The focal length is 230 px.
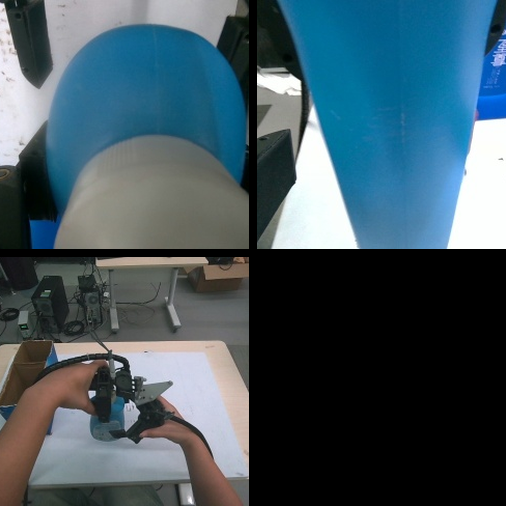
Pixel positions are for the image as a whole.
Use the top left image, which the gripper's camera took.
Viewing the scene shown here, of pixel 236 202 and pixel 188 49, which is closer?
pixel 236 202

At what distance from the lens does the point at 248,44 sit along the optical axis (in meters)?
0.110

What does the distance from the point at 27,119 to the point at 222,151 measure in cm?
27.0

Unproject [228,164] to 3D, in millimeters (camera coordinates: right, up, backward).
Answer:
(34, -13, -77)

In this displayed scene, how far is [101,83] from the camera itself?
0.077 metres

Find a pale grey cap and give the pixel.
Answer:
[167, 202]

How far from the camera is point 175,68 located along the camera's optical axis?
3.04 inches

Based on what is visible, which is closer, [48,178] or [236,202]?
[236,202]

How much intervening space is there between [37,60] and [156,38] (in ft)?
0.238

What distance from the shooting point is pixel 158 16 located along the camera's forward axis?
0.802ft

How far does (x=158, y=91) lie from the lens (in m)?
0.075

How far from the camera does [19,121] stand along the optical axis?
293mm

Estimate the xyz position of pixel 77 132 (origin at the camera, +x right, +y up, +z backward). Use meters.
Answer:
(-0.017, -0.003, -0.078)

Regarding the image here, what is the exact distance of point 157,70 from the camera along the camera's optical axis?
77mm

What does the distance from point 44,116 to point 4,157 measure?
0.309ft

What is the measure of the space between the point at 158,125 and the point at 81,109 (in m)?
0.027

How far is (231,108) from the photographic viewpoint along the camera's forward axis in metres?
0.079

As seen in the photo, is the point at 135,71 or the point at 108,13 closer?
the point at 135,71
